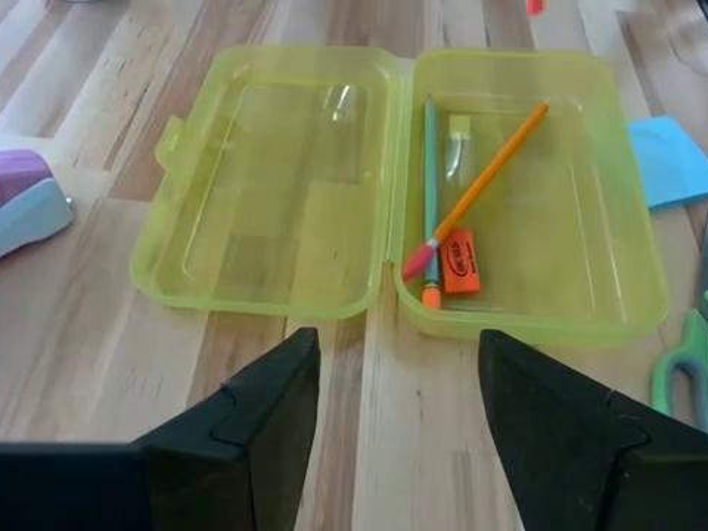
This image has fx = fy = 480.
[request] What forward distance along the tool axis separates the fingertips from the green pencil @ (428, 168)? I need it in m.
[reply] roughly 0.232 metres
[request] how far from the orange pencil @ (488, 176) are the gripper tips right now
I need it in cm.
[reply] roughly 23.3 centimetres
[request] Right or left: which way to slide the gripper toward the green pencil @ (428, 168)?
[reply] right
